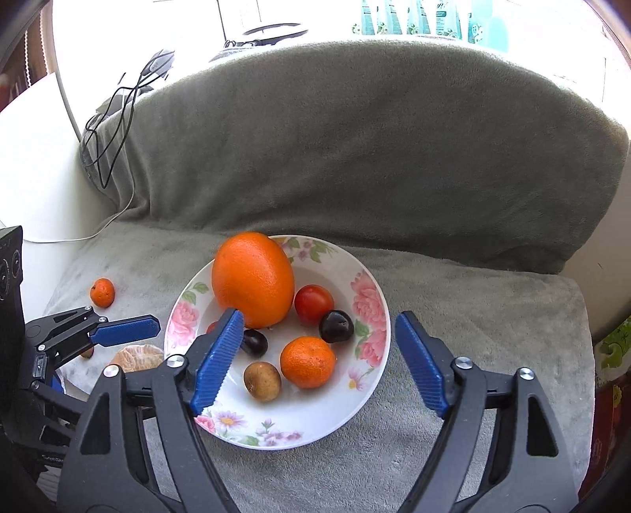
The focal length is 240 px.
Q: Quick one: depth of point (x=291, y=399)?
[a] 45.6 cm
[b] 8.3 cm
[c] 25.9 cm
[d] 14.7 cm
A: [d] 14.7 cm
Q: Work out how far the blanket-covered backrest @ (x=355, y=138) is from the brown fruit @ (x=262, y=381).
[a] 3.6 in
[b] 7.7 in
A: [b] 7.7 in
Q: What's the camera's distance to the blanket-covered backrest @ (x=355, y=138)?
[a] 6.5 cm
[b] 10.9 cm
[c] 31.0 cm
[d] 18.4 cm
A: [d] 18.4 cm
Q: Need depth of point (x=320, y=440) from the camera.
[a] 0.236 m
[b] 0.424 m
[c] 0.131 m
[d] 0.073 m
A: [c] 0.131 m
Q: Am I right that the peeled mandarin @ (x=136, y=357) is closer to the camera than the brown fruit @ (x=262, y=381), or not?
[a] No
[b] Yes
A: [a] No
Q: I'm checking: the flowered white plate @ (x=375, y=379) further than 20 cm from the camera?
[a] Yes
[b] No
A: [b] No
